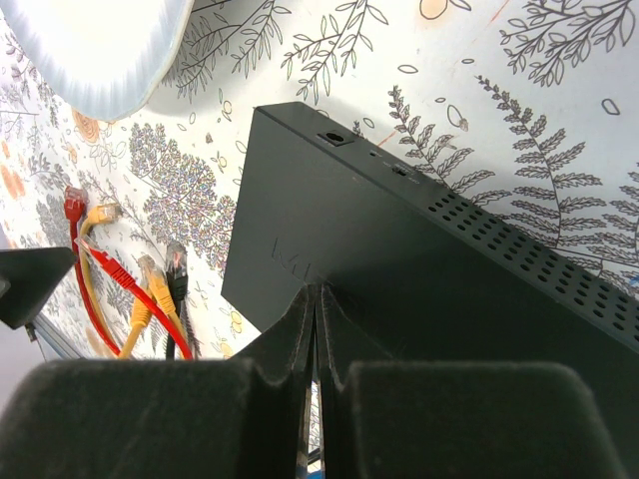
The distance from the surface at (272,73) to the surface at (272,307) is 10.0 centimeters.
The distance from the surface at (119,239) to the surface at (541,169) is 30.6 centimeters.
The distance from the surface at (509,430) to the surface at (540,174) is 10.3 centimeters.
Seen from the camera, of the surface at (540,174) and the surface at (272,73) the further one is the surface at (272,73).
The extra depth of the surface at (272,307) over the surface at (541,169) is 6.1 centimeters.
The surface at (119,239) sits 31.7 centimeters from the camera.
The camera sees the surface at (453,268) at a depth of 11.1 centimeters.
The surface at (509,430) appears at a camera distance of 3.0 centimeters.
